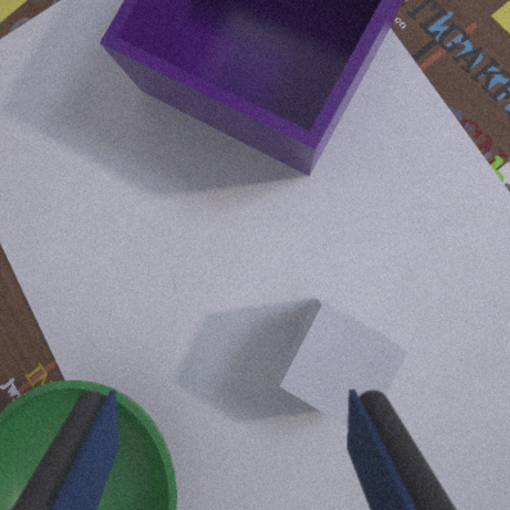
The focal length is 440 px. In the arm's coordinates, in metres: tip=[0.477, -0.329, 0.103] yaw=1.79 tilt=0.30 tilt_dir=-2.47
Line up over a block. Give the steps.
Block: at (338, 361)
Spot straight below the gripper: (263, 334)
Offset right in the picture ≈ 0.029 m
Offset up in the picture ≈ -0.003 m
Picture right, in the arm's axes = (cos(yaw), sin(yaw)) = (cos(1.79), sin(1.79)) = (-0.217, 0.976)
Picture up, in the arm's axes = (-sin(yaw), cos(yaw)) = (-0.976, -0.217)
Move = offset right * picture right + offset up * picture up = 0.029 * (-0.217, 0.976) + (-0.003) * (-0.976, -0.217) = (-0.003, 0.029) m
Target = tip + move = (0.477, -0.329) + (-0.003, 0.029) = (0.474, -0.300) m
Distance to move = sqrt((-0.003)^2 + 0.029^2) = 0.029 m
Lined up before the move (within 0.02 m)? 0.029 >= 0.02, so no
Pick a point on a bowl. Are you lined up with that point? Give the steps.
Bowl: at (36, 429)
Spot straight below the gripper: (263, 334)
Offset right in the picture ≈ -0.099 m
Offset up in the picture ≈ -0.040 m
Picture right, in the arm's axes = (cos(yaw), sin(yaw)) = (cos(1.79), sin(1.79)) = (-0.217, 0.976)
Picture up, in the arm's axes = (-sin(yaw), cos(yaw)) = (-0.976, -0.217)
Move = offset right * picture right + offset up * picture up = -0.099 * (-0.217, 0.976) + (-0.040) * (-0.976, -0.217) = (0.061, -0.088) m
Target = tip + move = (0.477, -0.329) + (0.061, -0.088) = (0.538, -0.417) m
Distance to move = sqrt(0.061^2 + (-0.088)^2) = 0.107 m
Lined up (within 0.02 m)? 0.107 >= 0.02, so no
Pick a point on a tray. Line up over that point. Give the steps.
Tray: at (261, 19)
Spot straight below the gripper: (263, 334)
Offset right in the picture ≈ 0.001 m
Offset up in the picture ≈ 0.146 m
Picture right, in the arm's axes = (cos(yaw), sin(yaw)) = (cos(1.79), sin(1.79)) = (-0.217, 0.976)
Picture up, in the arm's axes = (-sin(yaw), cos(yaw)) = (-0.976, -0.217)
Move = offset right * picture right + offset up * picture up = 0.001 * (-0.217, 0.976) + 0.146 * (-0.976, -0.217) = (-0.143, -0.031) m
Target = tip + move = (0.477, -0.329) + (-0.143, -0.031) = (0.334, -0.360) m
Distance to move = sqrt((-0.143)^2 + (-0.031)^2) = 0.146 m
Lined up before the move (within 0.02 m)? 0.146 >= 0.02, so no
